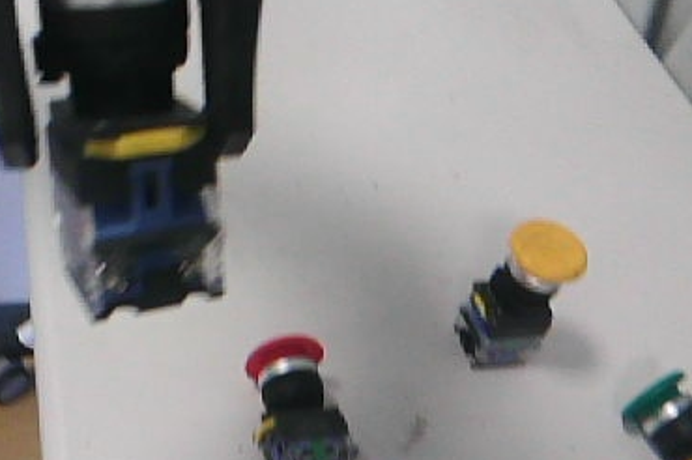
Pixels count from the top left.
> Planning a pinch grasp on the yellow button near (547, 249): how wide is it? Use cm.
3.7
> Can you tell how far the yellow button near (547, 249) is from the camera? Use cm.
44.8
